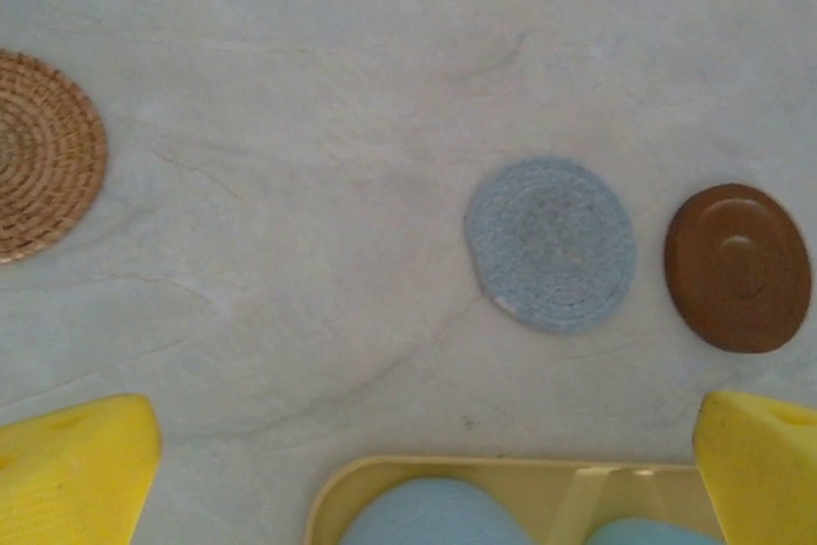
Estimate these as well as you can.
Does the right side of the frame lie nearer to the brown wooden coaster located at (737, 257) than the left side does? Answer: yes
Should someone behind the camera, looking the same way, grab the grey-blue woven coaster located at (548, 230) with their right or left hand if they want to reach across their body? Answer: left
